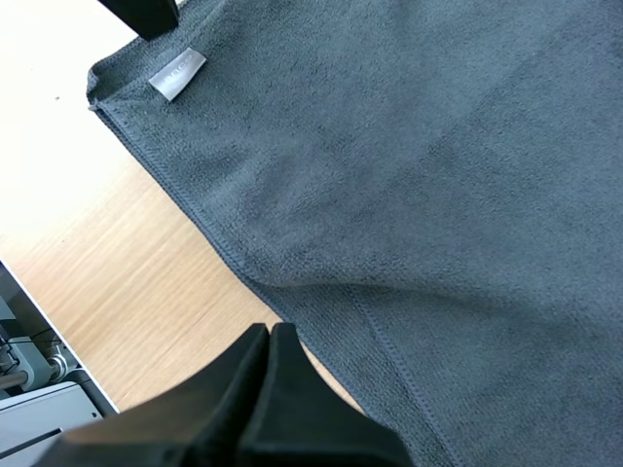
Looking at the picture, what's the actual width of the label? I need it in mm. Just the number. 17
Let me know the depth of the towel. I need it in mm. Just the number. 205
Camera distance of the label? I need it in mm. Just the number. 222
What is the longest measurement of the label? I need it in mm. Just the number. 33
